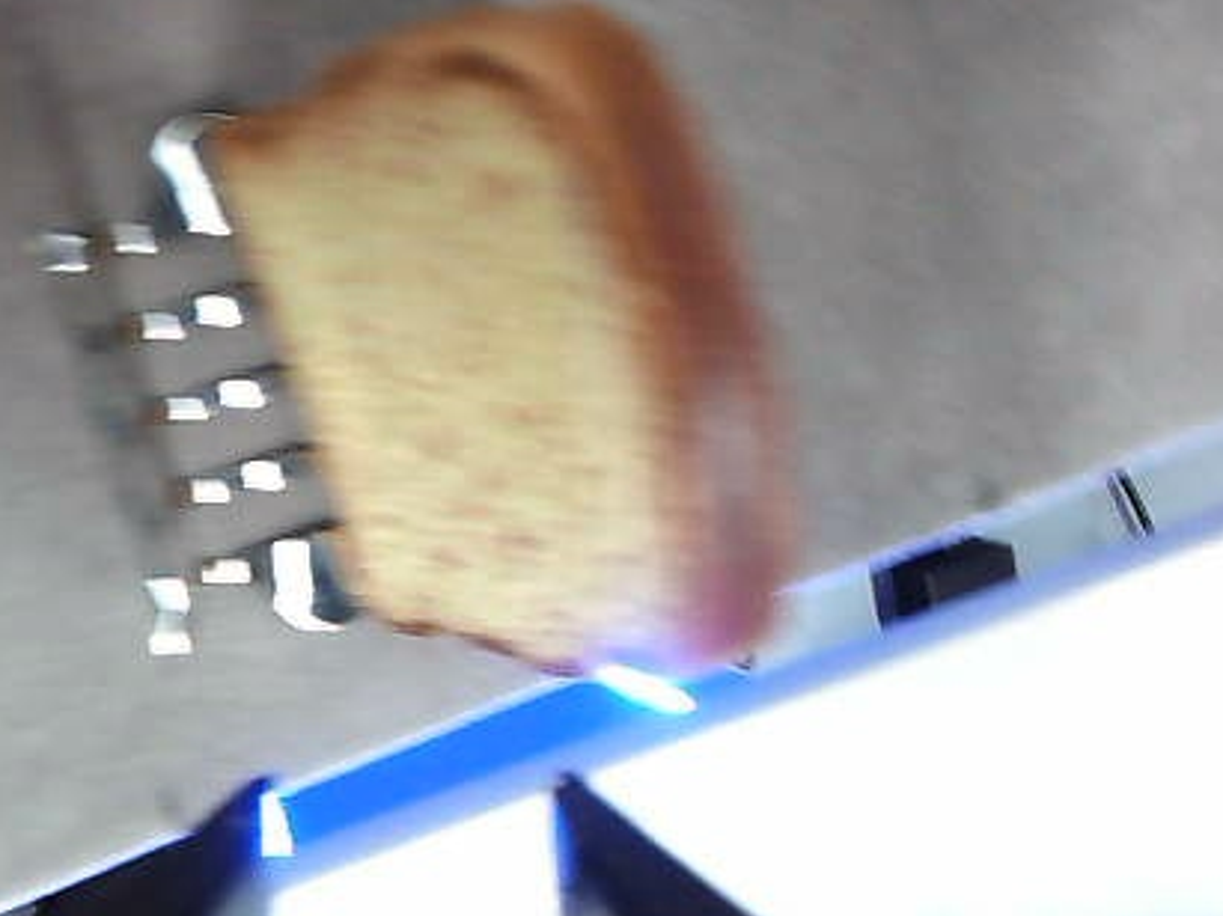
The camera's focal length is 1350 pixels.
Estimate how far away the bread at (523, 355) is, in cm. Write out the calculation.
Physical size ≈ 9.9 cm
Endpoints: (416, 26), (624, 662)
Apparent size = √((624 - 416)² + (662 - 26)²) = 669 px
Depth = focal length · physical size / apparent size = 1350 · 9.9 / 669 = 20.0 cm
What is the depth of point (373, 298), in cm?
23.4
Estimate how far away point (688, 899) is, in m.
0.104
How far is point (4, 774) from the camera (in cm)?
30.2
